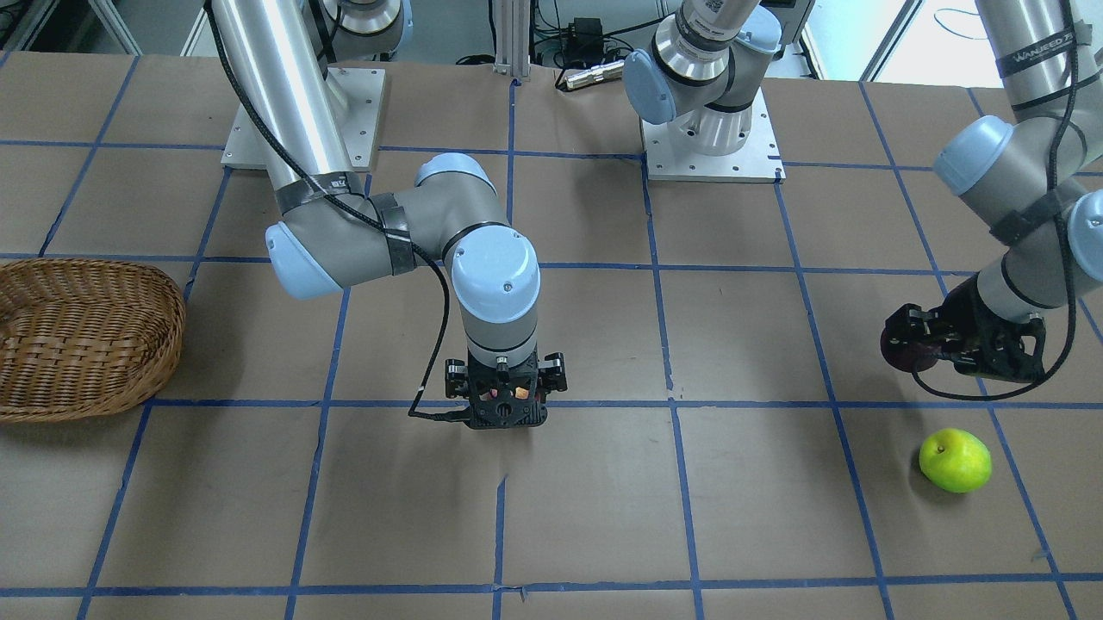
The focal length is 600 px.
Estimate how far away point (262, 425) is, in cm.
82.2
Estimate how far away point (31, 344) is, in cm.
84.2
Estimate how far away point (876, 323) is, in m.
0.94
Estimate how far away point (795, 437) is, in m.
0.85
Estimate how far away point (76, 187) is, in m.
1.01
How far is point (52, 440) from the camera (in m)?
0.80
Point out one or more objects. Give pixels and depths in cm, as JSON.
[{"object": "aluminium frame post", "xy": [510, 18], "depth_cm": 109.0}]
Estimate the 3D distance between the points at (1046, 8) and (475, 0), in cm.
215.3
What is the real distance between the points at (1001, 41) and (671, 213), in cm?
50.1
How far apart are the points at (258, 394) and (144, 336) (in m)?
0.19
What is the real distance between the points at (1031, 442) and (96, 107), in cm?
164.3
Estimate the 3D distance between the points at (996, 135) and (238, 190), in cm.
106.5
